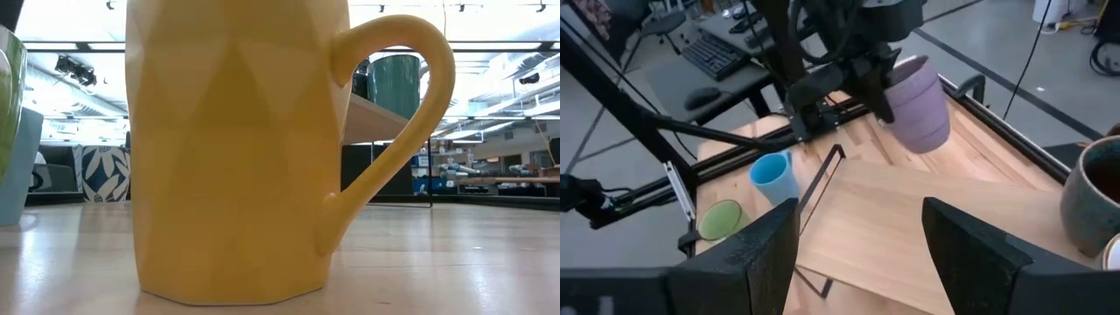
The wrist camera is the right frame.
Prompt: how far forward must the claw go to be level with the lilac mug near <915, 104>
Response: Approx. 23.4cm.

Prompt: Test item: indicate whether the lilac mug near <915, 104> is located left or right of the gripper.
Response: The answer is right.

